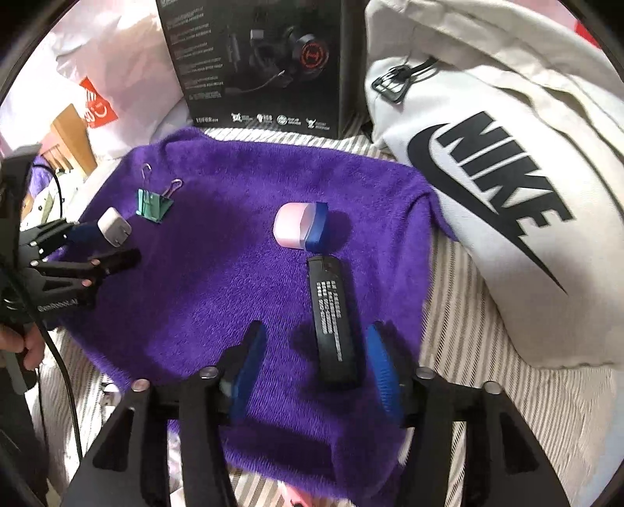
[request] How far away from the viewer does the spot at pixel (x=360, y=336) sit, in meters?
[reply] Approximately 0.137 meters.
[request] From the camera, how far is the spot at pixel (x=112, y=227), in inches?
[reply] Roughly 6.5 inches.
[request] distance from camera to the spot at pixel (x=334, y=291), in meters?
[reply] The spot at pixel (x=334, y=291) sits about 0.143 meters away.
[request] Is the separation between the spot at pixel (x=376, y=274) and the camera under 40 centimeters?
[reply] yes
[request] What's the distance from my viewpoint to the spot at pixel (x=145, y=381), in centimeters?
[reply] 6.4 centimeters or so.
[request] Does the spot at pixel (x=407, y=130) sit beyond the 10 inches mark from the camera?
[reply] no
